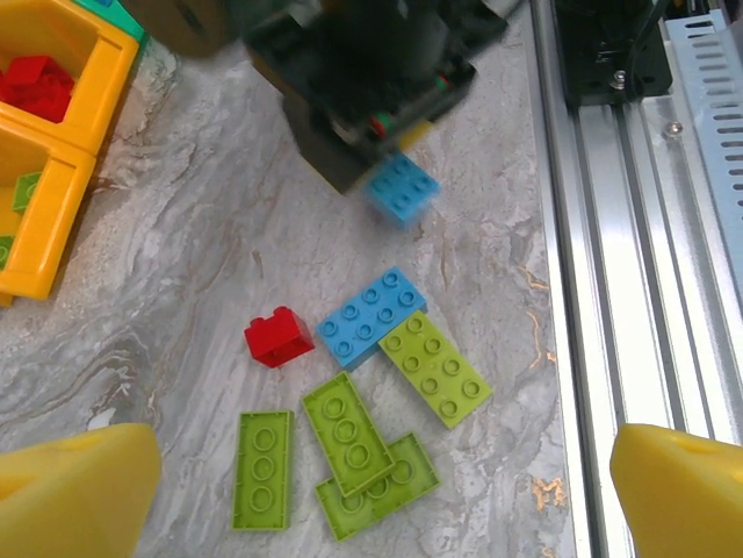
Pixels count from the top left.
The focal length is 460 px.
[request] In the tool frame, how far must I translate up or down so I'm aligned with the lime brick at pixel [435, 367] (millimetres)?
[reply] down by 84
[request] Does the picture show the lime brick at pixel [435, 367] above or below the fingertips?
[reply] above
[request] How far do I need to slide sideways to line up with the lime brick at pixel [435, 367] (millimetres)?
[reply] right by 30
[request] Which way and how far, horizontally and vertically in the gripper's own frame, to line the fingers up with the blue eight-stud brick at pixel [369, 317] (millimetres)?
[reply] left by 8, down by 67
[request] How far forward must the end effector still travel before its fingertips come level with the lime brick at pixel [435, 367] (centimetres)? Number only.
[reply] 14.3
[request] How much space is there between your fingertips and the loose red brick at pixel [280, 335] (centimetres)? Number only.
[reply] 18.6
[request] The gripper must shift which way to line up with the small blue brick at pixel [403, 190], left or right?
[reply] right
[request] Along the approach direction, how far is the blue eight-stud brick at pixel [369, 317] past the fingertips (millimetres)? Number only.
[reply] 169
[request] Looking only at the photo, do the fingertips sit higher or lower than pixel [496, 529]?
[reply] higher
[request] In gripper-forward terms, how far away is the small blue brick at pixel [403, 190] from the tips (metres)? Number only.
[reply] 0.194
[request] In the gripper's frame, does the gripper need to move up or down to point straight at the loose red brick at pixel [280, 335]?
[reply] down
